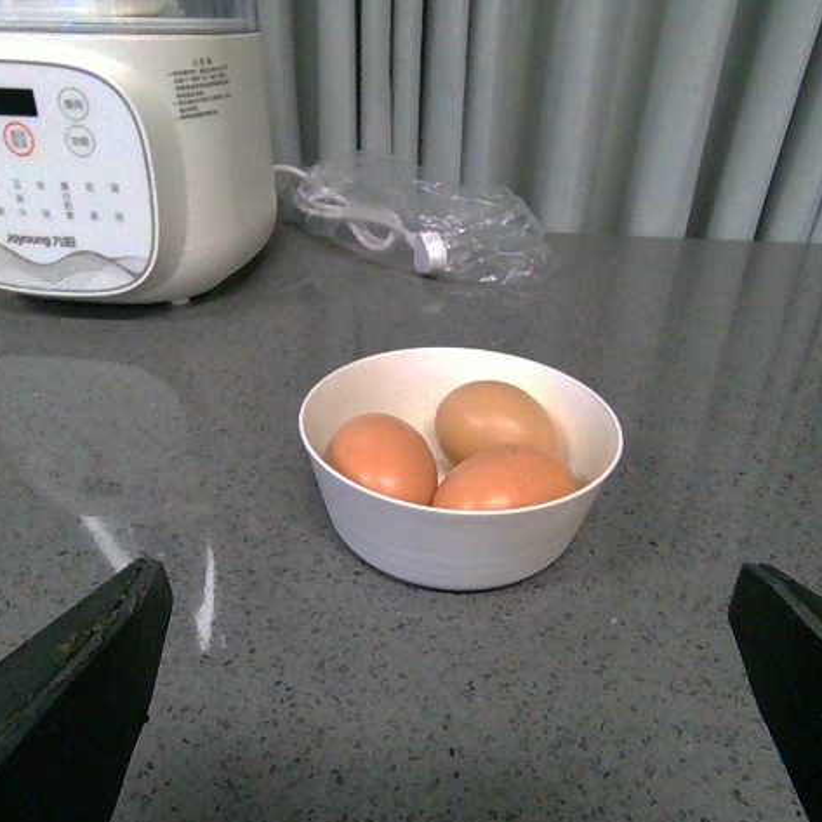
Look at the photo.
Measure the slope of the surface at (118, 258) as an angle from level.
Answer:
89 degrees
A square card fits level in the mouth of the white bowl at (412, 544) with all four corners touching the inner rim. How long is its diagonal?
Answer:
11.2 centimetres
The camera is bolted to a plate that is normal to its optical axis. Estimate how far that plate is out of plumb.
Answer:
29 degrees
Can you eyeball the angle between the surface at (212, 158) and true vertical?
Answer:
1 degree
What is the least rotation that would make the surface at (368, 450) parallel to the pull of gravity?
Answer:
77 degrees
